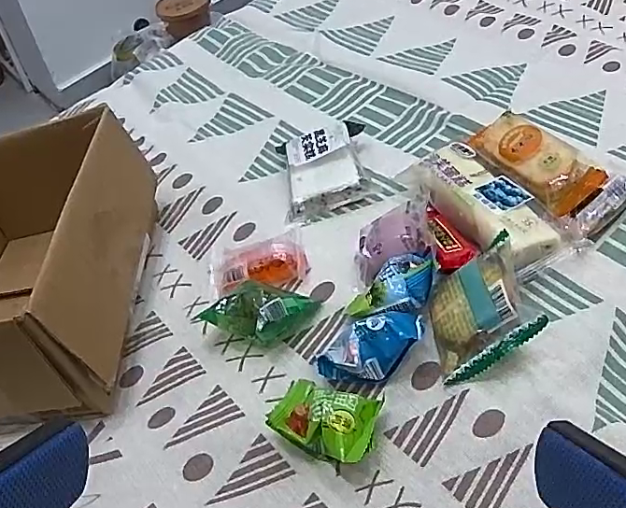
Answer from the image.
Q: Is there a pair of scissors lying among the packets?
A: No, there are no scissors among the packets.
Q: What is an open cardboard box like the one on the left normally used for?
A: It is normally used for storing or shipping items.
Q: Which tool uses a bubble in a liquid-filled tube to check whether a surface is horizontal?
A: A spirit level uses a bubble to check whether a surface is horizontal.
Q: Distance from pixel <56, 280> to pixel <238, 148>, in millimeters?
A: 242
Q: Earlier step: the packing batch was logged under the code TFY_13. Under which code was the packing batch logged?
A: The packing batch was logged under the code TFY_13.
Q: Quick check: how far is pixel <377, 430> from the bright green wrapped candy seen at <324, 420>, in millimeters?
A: 37
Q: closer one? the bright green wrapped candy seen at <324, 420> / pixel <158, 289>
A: bright green wrapped candy seen at <324, 420>
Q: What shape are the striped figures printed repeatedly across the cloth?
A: The striped figures are triangles.
